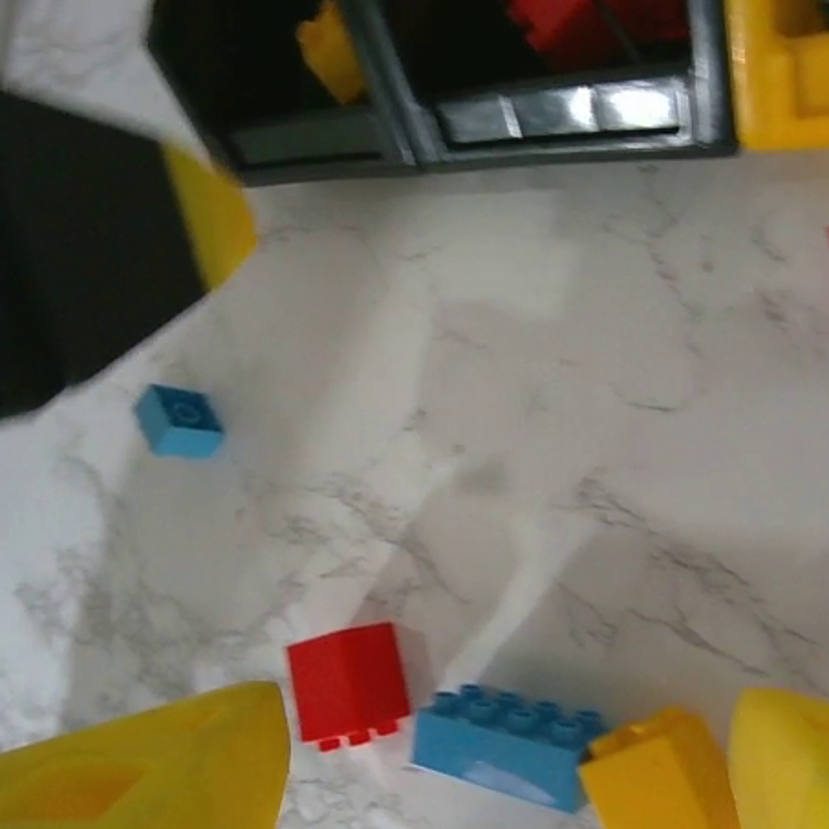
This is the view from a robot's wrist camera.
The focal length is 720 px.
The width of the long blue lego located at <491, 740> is 33 millimetres.
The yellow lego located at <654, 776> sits 204 millimetres from the camera.
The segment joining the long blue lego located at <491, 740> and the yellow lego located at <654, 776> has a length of 55 millimetres.
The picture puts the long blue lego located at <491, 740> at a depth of 233 millimetres.
